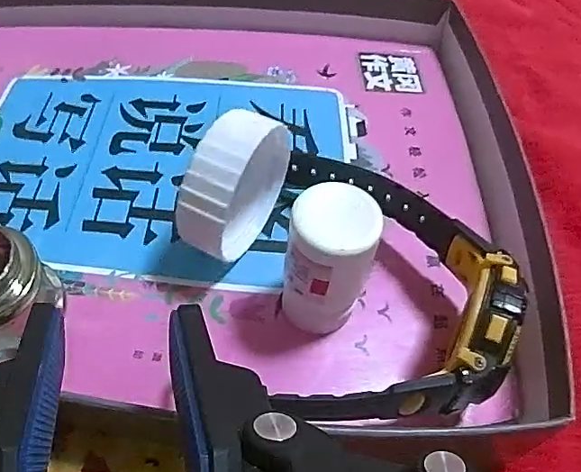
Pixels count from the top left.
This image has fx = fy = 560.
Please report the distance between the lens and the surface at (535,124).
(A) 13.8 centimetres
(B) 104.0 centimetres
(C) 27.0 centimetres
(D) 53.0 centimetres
(C)

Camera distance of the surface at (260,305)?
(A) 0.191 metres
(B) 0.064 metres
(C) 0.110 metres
(A)

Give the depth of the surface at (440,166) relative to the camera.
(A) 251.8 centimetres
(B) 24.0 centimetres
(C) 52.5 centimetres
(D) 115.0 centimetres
(B)

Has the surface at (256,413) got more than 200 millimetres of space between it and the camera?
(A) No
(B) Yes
(A)

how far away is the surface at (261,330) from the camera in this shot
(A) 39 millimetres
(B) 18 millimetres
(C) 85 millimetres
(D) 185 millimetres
(D)

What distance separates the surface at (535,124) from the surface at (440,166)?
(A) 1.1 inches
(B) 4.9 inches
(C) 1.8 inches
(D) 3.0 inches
(D)

